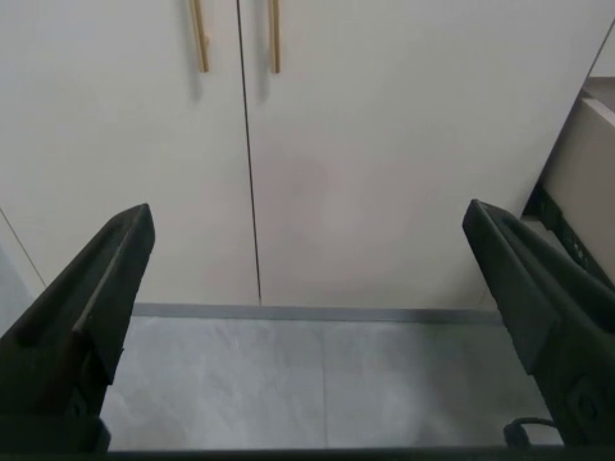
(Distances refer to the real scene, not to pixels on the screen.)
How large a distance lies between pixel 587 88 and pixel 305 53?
328mm

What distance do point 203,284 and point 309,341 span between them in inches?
10.78

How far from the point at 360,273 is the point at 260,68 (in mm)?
356

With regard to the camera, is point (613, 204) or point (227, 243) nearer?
point (613, 204)

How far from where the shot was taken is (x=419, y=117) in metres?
0.508

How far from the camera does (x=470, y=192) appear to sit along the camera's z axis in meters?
0.580

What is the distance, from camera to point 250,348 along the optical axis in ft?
2.741

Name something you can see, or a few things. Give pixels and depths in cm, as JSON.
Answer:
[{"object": "double cabinet doors", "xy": [256, 141], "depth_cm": 52.5}]

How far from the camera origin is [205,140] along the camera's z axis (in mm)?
522

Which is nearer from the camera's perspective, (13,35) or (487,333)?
(13,35)

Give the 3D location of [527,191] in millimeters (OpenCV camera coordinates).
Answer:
(293, -52, 578)

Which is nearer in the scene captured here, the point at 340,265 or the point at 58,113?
the point at 58,113

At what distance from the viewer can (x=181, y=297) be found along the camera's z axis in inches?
28.28

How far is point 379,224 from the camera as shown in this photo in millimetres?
614

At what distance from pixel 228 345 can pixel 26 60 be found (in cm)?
59.6

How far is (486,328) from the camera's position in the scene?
897 mm

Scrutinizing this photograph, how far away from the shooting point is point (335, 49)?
1.497ft

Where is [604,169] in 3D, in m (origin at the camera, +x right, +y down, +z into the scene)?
(0.326, -0.067, 0.481)
